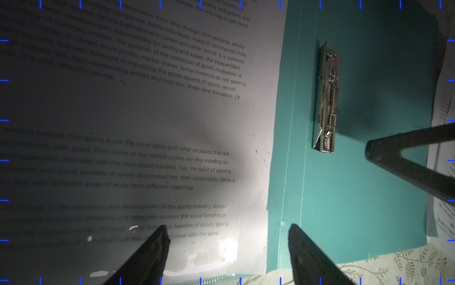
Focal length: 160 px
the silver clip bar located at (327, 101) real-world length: 9.6cm
